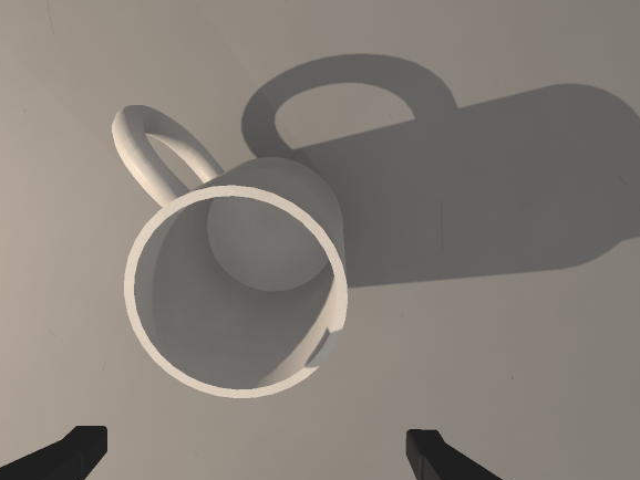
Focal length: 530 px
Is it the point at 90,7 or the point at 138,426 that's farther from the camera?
The point at 138,426
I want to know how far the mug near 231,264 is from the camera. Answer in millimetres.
249 millimeters
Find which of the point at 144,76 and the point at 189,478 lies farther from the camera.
The point at 189,478
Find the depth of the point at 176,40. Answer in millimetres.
230 millimeters
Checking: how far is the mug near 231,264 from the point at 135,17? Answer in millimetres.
116 millimeters
